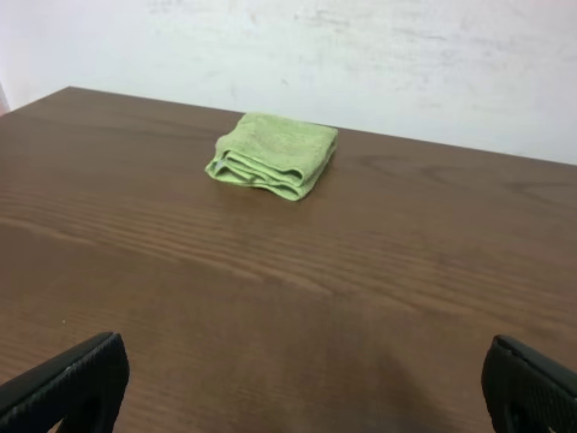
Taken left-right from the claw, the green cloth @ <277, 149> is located 3.1 cm left.
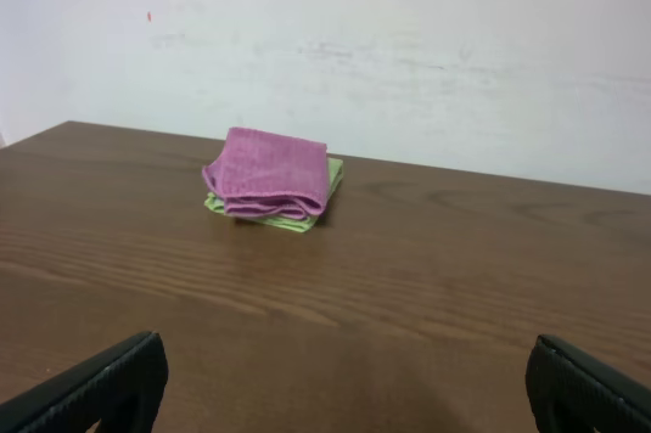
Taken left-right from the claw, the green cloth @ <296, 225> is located 5.3 cm left.
